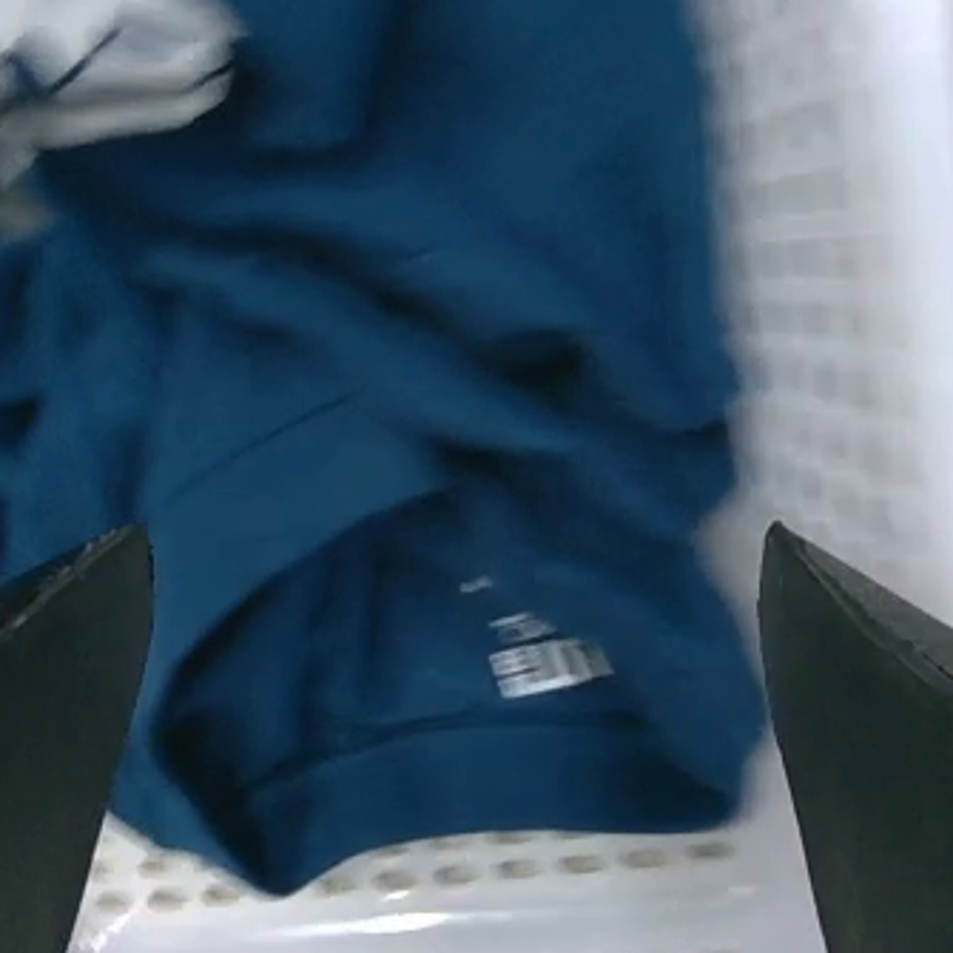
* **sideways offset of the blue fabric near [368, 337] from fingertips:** left: 1.7 cm
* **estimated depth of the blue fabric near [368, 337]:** 20.5 cm
